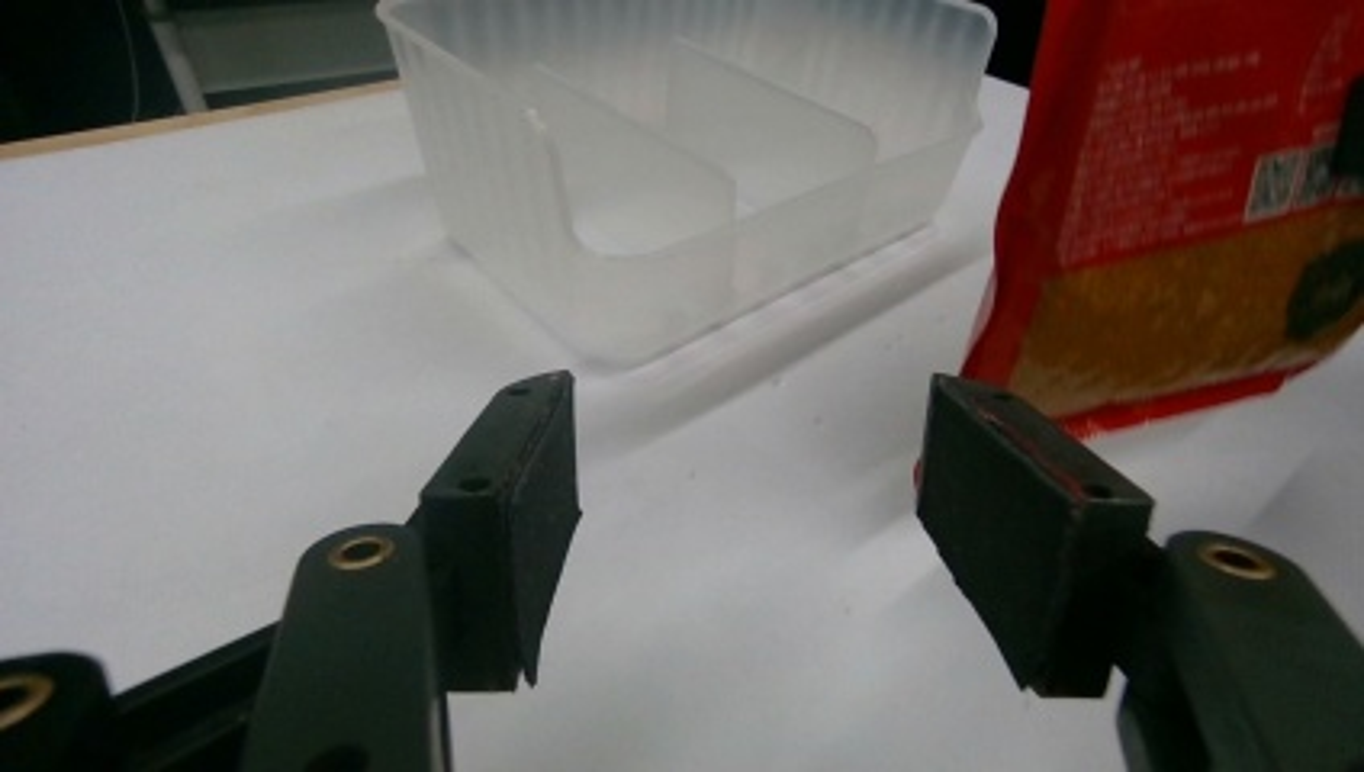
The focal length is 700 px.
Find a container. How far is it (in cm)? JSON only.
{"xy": [683, 149], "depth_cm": 24.0}
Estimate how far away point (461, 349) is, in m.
0.250
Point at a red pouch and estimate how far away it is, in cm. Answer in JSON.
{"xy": [1175, 291], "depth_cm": 17.1}
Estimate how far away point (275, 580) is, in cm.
17.8
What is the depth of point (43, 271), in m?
0.264
